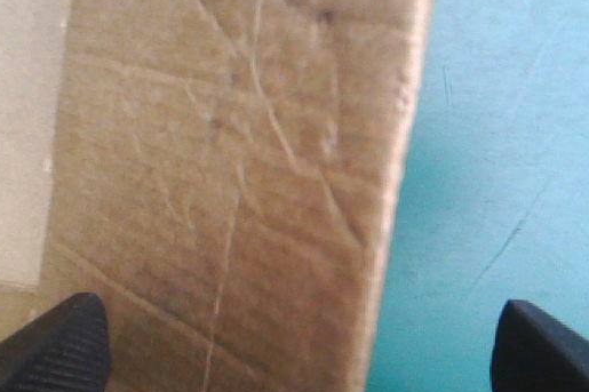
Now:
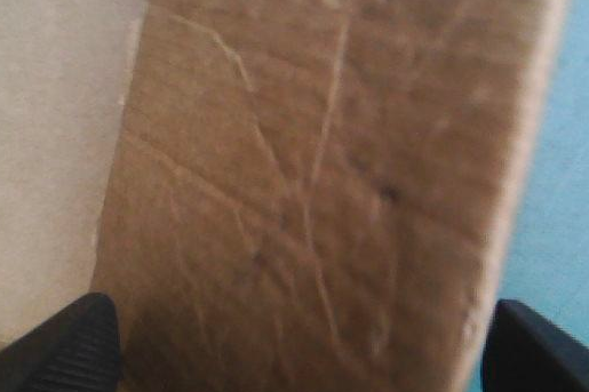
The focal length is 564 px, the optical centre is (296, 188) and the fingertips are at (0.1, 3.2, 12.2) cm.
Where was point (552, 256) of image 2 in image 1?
[518, 158]
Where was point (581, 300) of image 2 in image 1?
[547, 198]
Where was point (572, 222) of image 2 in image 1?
[535, 124]
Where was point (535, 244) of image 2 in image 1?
[501, 148]
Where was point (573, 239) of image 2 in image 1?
[537, 140]
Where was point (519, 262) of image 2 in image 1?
[488, 166]
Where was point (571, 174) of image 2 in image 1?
[531, 78]
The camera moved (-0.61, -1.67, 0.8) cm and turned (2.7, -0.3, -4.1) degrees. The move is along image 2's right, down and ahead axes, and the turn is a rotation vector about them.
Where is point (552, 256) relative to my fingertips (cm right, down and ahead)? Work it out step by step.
In image 1: (518, 158)
Lens distortion: small
Corrected for the turn = (518, 158) rotated by (-2.7, 0.3, 4.1) degrees = (522, 201)
Disparity in y = 201 - 256 = -55 px
Pixels from centre = 201 - 188 = 13 px
Depth = (focal length * move down - pixels from centre * move ahead) / disparity = (564 * (-1.67) - 13 * 0.8) / (-55) = (-941.88 - 10.4) / (-55) = -952.28 / (-55) = 17.3 cm
Right of the camera = (x - centre x) * depth / focal length = (552 - 296) * 17.3 / 564 = 7.9 cm
Down from the camera = (y - centre y) * depth / focal length = (256 - 188) * 17.3 / 564 = 2.1 cm
Offset = (right, down, depth) - fingertips = (7.9, 2.1, 17.3) - (0.1, 3.2, 12.2) = (7.8, -1.1, 5.1) cm
Between the fingers? no
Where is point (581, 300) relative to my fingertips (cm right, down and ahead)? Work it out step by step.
In image 1: (547, 198)
Lens distortion: small
Corrected for the turn = (547, 198) rotated by (-2.7, 0.3, 4.1) degrees = (549, 243)
Disparity in y = 243 - 300 = -57 px
Pixels from centre = 243 - 188 = 55 px
Depth = (focal length * move down - pixels from centre * move ahead) / disparity = (564 * (-1.67) - 55 * 0.8) / (-57) = (-941.88 - 44) / (-57) = -985.88 / (-57) = 17.3 cm
Right of the camera = (x - centre x) * depth / focal length = (581 - 296) * 17.3 / 564 = 8.7 cm
Down from the camera = (y - centre y) * depth / focal length = (300 - 188) * 17.3 / 564 = 3.4 cm
Offset = (right, down, depth) - fingertips = (8.7, 3.4, 17.3) - (0.1, 3.2, 12.2) = (8.6, 0.2, 5.1) cm
Between the fingers? no
